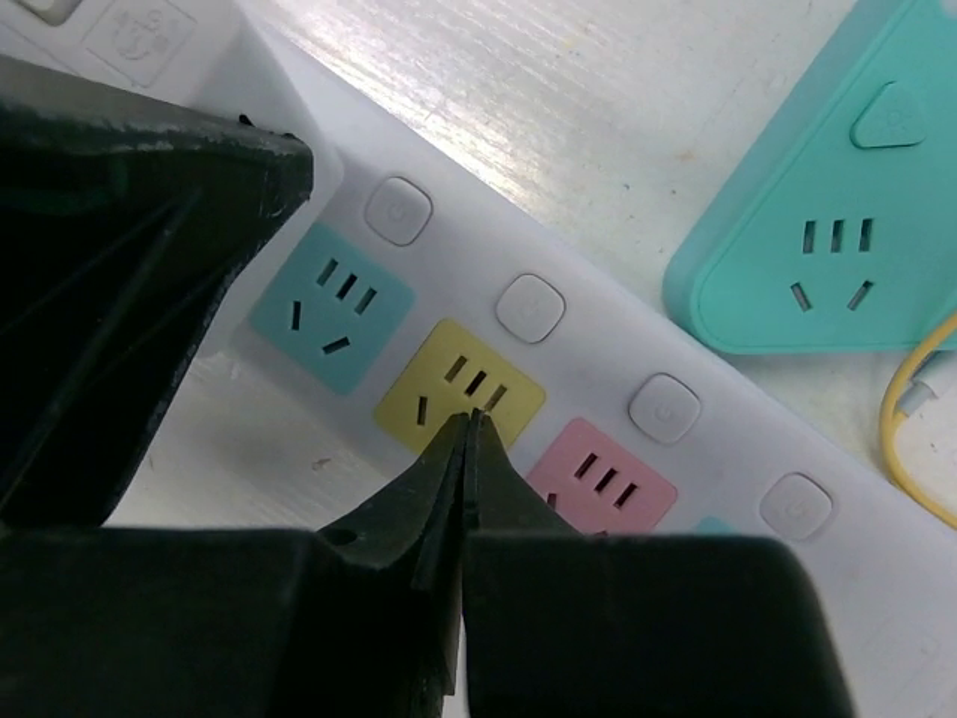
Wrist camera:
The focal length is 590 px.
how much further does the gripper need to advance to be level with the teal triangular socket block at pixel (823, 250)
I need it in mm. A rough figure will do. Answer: ~26mm.
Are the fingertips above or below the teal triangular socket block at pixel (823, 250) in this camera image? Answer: Below.
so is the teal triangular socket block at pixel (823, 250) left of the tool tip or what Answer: No.
